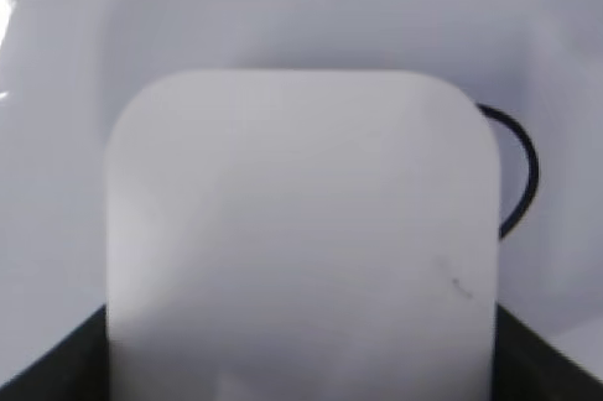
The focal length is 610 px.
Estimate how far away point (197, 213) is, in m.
0.096
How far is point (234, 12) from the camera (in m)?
0.122
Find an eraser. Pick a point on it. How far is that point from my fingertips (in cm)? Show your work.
Where the fingertips would meet: at (297, 332), depth ≈ 12.1 cm
Eraser: at (301, 253), depth ≈ 9.6 cm
Forward = object depth - fingertip depth = 9.6 - 12.1 = -2.5 cm
Right of the fingertips ≈ 0.1 cm
Down from the fingertips ≈ -1.8 cm
Straight-line distance = sqrt(forward^2 + right^2 + down^2) = sqrt((-2.5)^2 + 0.1^2 + (-1.8)^2) = 3.1 cm
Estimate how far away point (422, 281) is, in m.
0.096
